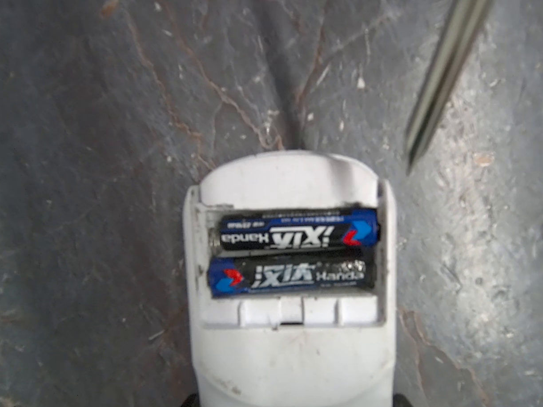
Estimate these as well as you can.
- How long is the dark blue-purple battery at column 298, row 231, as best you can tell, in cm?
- 3.9 cm.
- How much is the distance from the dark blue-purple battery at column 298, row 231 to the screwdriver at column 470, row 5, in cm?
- 8.0 cm.
